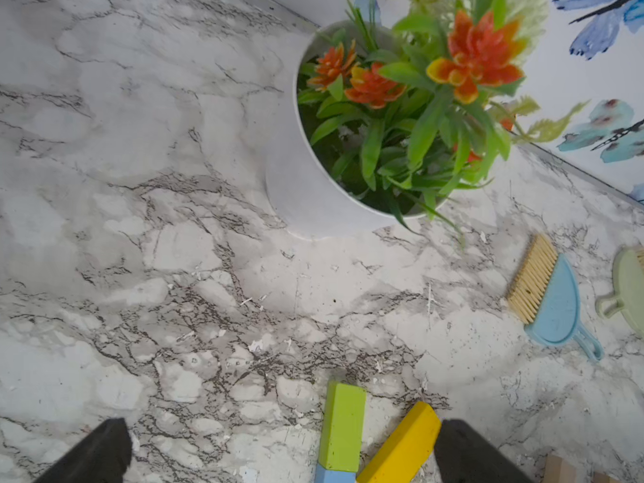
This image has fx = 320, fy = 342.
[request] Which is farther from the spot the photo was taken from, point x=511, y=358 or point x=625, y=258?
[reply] point x=625, y=258
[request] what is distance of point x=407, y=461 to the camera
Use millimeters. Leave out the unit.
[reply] 285
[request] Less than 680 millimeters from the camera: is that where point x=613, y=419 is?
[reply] Yes
